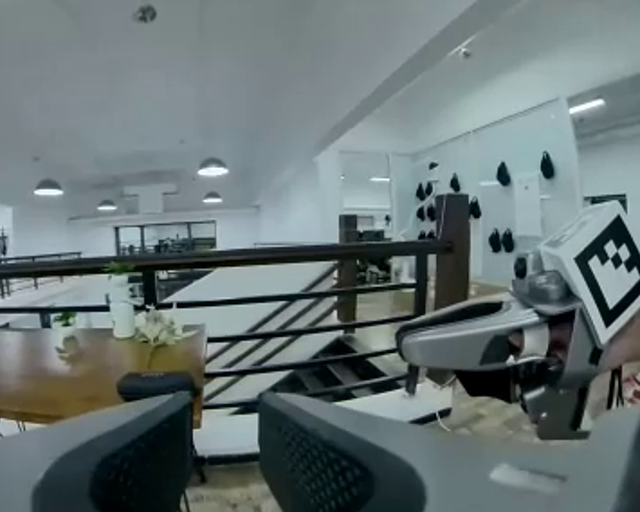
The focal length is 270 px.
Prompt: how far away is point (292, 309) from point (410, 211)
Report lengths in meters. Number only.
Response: 2.66

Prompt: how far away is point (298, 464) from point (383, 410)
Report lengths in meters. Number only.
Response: 1.68

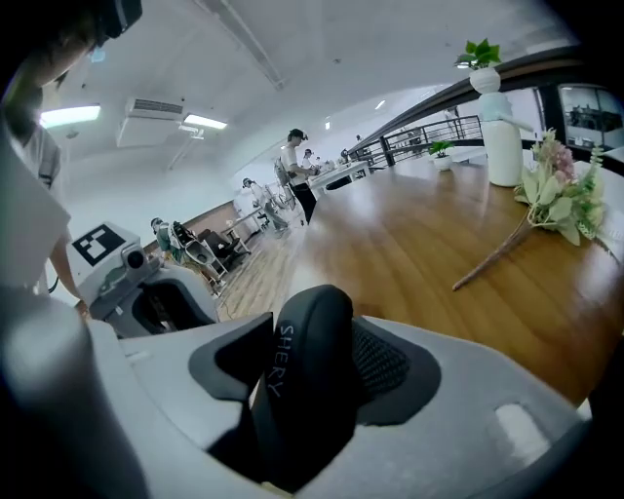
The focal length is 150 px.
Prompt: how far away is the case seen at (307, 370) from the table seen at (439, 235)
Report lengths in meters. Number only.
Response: 0.22

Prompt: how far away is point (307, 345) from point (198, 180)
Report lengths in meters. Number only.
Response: 4.86

